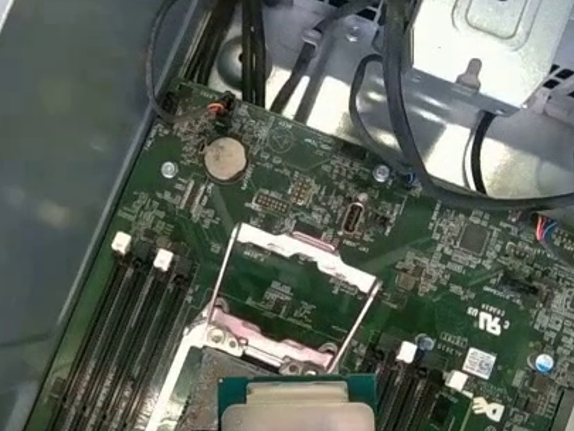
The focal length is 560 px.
From the viewpoint of this photo, the point at (50, 152) is 186mm away.
In this image, the depth of the board at (455, 299) is roughly 264mm.
From the board at (455, 299) to the cover at (306, 250) it is 73mm.
Between the point at (160, 71) and the point at (401, 104), the nearer to the camera turns out to be the point at (401, 104).
